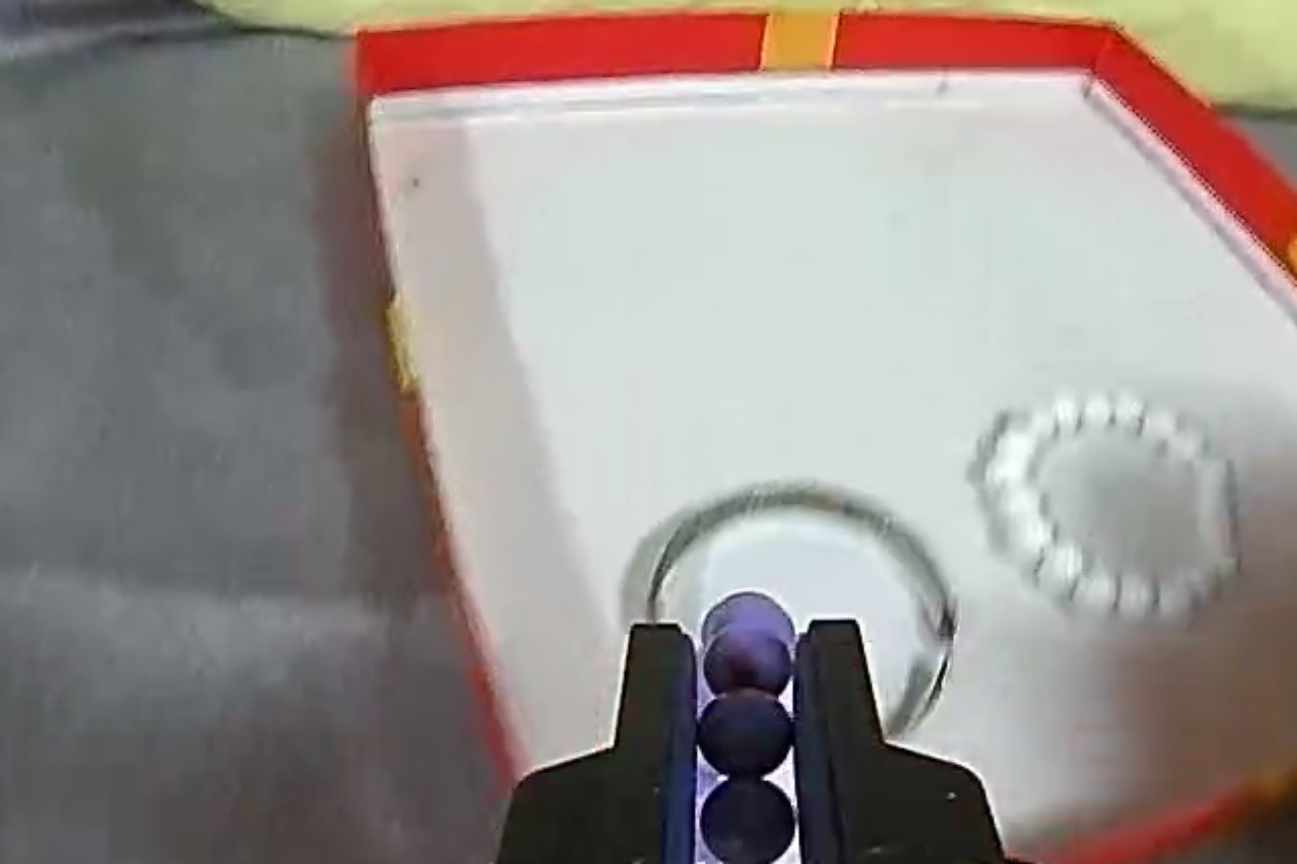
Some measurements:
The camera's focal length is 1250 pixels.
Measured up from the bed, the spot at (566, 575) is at 0 mm.
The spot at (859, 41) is 17 mm above the bed.
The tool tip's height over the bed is 94 mm.
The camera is 207 mm above the bed.
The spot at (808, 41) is 17 mm above the bed.
